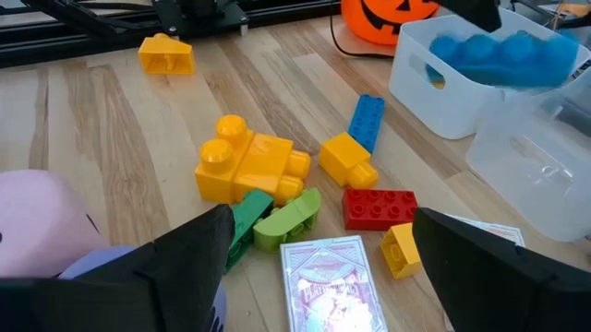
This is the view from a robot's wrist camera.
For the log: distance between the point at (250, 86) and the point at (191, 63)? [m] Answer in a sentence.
The 3D distance between the point at (250, 86) and the point at (191, 63) comes to 0.083 m.
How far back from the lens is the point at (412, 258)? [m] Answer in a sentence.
The distance between the lens and the point at (412, 258) is 0.221 m.
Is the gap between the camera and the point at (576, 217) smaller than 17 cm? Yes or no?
no
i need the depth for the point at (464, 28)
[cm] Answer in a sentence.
The range from the camera to the point at (464, 28) is 41.0 cm.
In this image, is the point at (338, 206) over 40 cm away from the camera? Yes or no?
no
